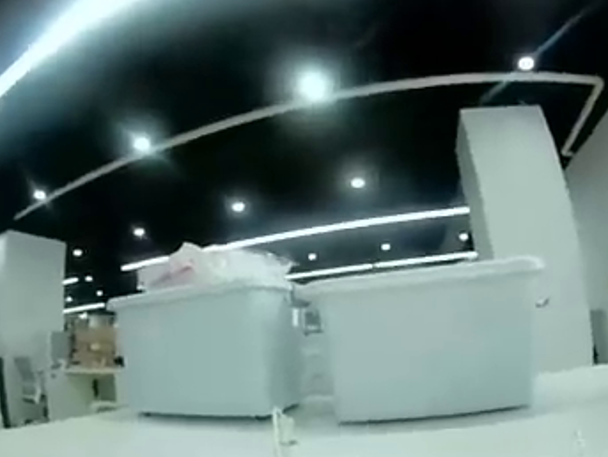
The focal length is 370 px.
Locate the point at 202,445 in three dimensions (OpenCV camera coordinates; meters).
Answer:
(-0.157, 0.324, 0.484)

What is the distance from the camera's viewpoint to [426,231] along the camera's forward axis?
17.127ft

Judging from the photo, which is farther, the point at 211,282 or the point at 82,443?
the point at 211,282

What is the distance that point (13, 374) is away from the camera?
335.7 centimetres

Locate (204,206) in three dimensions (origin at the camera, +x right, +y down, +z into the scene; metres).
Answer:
(-1.292, -0.317, 4.812)

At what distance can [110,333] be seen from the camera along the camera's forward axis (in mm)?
4025

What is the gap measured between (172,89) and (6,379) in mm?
3873

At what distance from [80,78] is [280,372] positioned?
9.692 ft

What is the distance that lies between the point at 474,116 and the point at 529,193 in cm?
80.4

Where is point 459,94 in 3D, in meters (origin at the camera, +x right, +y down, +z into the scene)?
(1.374, -1.260, 3.032)

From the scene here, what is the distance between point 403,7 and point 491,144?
1286mm

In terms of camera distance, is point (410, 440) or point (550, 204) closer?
point (410, 440)

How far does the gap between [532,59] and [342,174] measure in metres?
2.54

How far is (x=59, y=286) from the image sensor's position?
15.198ft

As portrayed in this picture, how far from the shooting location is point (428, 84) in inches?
106.33

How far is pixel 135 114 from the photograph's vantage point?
10.026 ft

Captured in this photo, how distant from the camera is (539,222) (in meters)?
2.44

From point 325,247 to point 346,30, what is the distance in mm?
3651

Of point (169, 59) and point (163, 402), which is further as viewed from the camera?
point (169, 59)

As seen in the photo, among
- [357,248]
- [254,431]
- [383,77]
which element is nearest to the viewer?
[254,431]

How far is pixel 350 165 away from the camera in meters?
4.20

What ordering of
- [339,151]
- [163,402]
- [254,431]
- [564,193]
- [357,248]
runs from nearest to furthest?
[254,431] → [163,402] → [564,193] → [339,151] → [357,248]

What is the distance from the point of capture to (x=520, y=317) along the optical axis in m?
0.51
